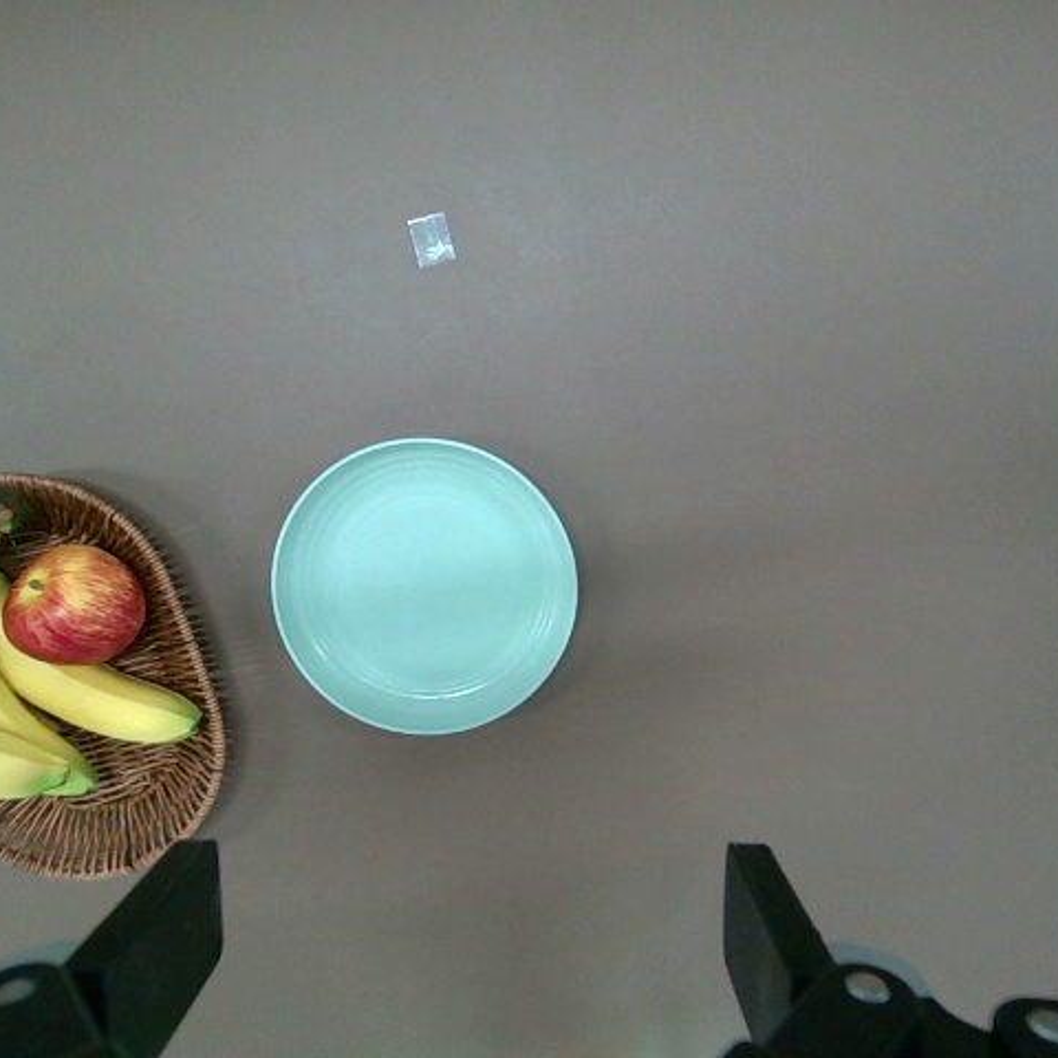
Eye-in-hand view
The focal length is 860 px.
[request] Is there more horizontal room between the brown wicker basket at [153, 799] and the right edge of the photo than between it and the left edge?
[reply] yes
[request] When resizing the outline of the plate at [422, 560] to match the red-yellow apple, would a scale factor below 1 be an error?
[reply] no
[request] If an opening were sized for the plate at [422, 560] but the red-yellow apple needed to pass through, would it be too narrow or too wide?
[reply] too wide
